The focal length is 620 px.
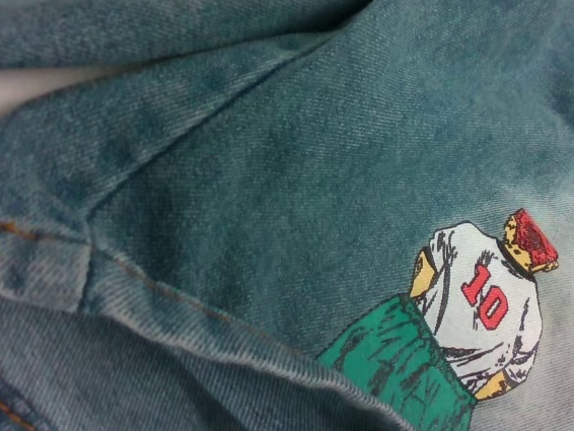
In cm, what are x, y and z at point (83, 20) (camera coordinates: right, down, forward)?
(-4.6, -4.4, 14.1)

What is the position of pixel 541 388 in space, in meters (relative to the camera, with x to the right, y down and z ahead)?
(0.093, 0.063, 0.227)

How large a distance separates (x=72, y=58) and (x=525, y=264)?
0.180m

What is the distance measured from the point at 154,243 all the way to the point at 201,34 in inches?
2.19

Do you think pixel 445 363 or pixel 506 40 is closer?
pixel 445 363

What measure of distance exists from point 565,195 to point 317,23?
0.145 metres

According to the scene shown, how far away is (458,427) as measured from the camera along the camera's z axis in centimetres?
19.8

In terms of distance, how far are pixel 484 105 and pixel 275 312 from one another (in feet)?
0.410

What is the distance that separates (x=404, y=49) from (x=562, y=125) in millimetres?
111

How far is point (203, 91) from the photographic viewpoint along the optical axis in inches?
6.10

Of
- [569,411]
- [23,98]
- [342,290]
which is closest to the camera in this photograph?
[23,98]

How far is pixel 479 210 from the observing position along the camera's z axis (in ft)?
0.746

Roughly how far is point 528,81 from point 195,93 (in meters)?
0.168

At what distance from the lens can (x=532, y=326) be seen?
0.233 metres

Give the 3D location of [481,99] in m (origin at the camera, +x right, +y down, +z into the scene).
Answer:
(0.073, -0.044, 0.234)

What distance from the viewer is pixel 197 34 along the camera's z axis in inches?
6.21

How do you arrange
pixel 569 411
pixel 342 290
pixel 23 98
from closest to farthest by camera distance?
pixel 23 98 → pixel 342 290 → pixel 569 411

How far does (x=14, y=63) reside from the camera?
0.440 ft

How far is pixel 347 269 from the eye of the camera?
0.181 m

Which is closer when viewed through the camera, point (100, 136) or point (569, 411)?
point (100, 136)

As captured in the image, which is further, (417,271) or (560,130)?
(560,130)

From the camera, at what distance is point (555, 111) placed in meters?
0.272

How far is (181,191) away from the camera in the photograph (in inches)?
5.80
